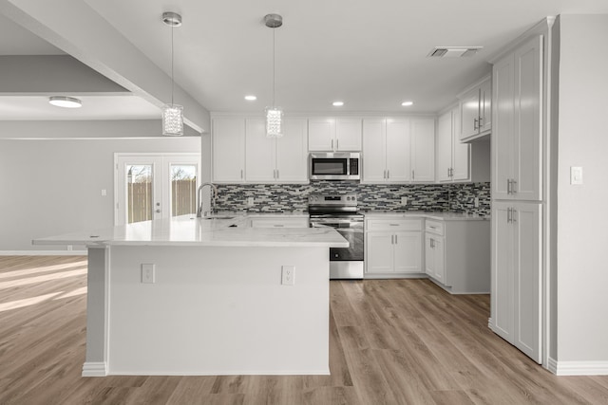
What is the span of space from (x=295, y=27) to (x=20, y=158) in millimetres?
6605

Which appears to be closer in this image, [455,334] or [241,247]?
[241,247]

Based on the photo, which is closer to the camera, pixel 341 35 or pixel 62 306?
pixel 341 35

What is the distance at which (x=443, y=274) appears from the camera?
416 centimetres

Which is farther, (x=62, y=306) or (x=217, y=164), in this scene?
(x=217, y=164)

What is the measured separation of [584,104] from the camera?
2260mm

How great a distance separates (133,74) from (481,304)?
387 cm

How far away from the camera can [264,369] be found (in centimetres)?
226

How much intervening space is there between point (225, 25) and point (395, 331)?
2.68 metres

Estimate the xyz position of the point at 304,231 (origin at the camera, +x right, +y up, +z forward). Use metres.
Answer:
(0.00, -0.20, 2.41)

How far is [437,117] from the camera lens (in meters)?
5.00

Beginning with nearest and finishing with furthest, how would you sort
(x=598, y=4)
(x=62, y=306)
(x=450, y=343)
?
(x=598, y=4) < (x=450, y=343) < (x=62, y=306)

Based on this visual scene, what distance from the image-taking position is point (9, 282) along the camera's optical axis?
15.2 feet

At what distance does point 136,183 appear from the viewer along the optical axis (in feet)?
22.2

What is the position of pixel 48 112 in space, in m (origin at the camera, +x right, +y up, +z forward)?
(-3.82, 1.35, 5.32)

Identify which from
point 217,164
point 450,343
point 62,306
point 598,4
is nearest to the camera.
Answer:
point 598,4

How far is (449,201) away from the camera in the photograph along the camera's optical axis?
209 inches

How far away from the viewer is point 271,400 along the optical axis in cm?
197

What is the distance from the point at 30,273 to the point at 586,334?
642 cm

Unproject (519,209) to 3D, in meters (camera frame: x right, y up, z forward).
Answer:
(1.56, -0.05, 2.57)

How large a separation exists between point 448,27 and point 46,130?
6.14 metres

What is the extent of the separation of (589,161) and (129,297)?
120 inches

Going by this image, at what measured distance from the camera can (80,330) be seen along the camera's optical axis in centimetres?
299
